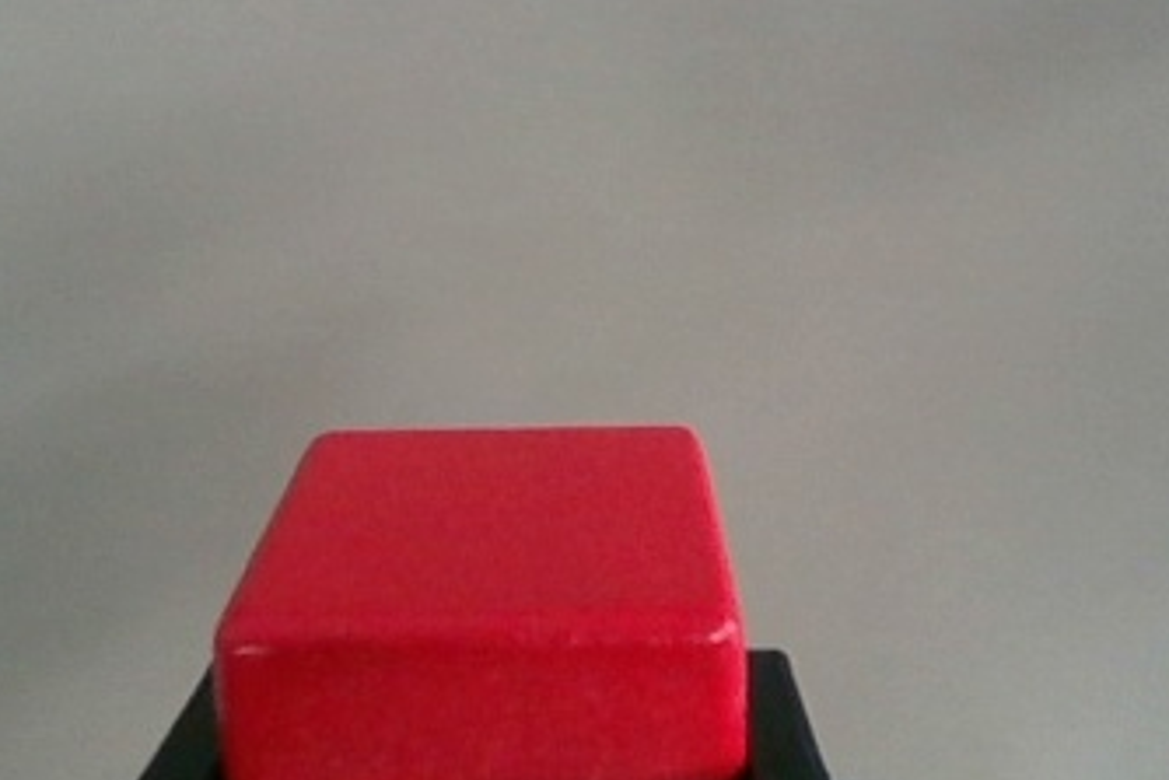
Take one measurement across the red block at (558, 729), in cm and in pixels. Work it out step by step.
Actual size ~ 4.8 cm
Edges: (225, 729), (743, 729)
Size in the image = 743 - 225 = 518 px
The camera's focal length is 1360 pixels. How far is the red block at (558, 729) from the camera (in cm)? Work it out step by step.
Distance from the camera = focal length * actual size / size in the image = 1360 * 4.8 / 518 = 12.6 cm
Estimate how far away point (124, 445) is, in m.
0.37
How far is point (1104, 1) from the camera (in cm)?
39.8
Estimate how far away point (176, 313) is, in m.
0.36
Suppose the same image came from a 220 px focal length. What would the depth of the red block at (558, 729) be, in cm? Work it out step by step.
Distance from the camera = focal length * actual size / size in the image = 220 * 4.8 / 518 = 2.0 cm
